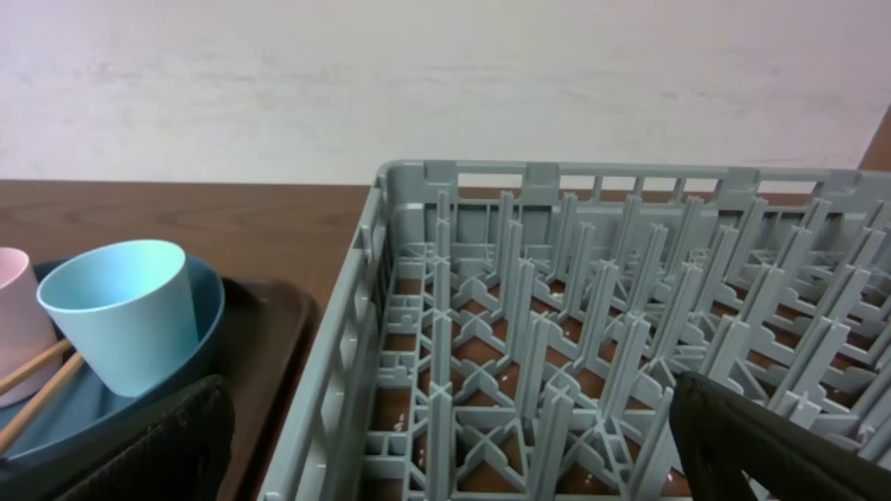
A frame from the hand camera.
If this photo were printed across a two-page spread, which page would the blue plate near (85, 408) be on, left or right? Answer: Left
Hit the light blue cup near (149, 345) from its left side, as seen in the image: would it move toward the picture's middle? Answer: Yes
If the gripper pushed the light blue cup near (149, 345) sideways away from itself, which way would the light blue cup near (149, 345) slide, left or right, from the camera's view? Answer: Left
